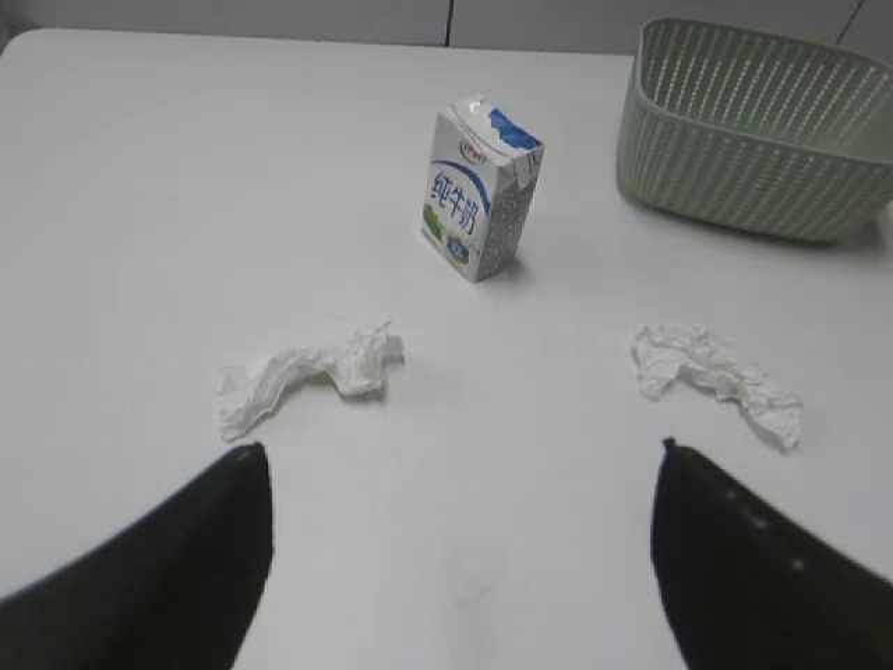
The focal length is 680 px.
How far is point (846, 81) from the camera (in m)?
0.561
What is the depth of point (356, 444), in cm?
37.6
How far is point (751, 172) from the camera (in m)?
0.463
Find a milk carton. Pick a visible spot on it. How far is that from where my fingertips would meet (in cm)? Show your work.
Where the fingertips would meet: at (459, 492), depth ≈ 12.0 cm
Milk carton: at (477, 189), depth ≈ 41.2 cm
Ahead = object depth − fingertip depth = 41.2 − 12.0 = 29.2 cm
Right of the fingertips ≈ 1.7 cm
Down from the fingertips ≈ -10.6 cm
Distance = √(ahead² + right² + down²) = √(29.2² + 1.7² + (-10.6)²) = 31.1 cm
